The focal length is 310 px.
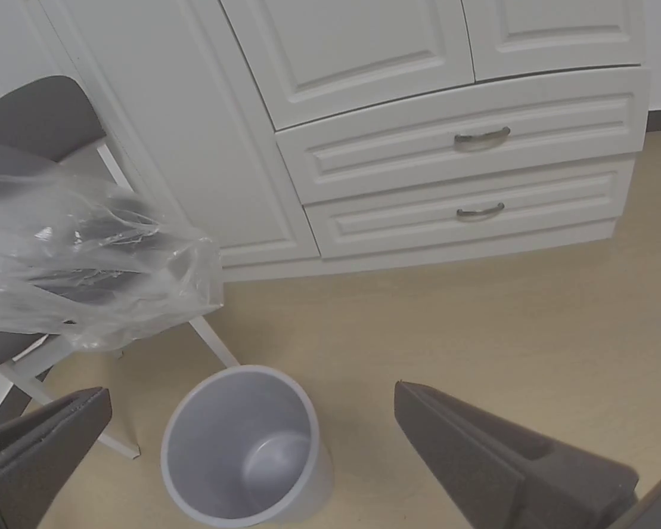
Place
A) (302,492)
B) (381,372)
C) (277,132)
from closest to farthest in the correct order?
(302,492) → (277,132) → (381,372)

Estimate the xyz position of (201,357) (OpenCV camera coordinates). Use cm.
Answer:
(-33.6, 25.9, 77.3)

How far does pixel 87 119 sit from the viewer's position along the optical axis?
50.2 centimetres

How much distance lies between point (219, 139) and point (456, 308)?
2.161ft

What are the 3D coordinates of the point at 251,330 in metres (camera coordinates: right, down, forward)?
(-0.207, 0.181, 0.818)

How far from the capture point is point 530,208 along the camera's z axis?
2.227 ft

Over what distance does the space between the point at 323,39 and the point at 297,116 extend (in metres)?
0.156

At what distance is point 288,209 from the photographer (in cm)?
73.7

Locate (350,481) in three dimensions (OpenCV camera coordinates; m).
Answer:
(0.055, 0.385, 0.506)

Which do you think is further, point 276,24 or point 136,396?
point 136,396

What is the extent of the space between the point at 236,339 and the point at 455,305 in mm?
556

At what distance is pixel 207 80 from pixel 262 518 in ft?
2.342

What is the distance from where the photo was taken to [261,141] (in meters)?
0.613

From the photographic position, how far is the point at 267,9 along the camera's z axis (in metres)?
0.427

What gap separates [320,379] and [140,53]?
0.803 meters

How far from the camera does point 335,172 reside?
647 millimetres

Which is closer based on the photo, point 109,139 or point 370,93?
point 370,93

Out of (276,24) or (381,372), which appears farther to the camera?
(381,372)

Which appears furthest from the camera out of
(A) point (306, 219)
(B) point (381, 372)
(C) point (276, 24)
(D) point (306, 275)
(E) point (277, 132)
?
(D) point (306, 275)

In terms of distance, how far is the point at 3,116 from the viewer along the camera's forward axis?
37.7 cm

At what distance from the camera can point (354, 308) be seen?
2.623ft

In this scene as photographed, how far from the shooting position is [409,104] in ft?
1.744

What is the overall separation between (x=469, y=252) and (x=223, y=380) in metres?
0.656
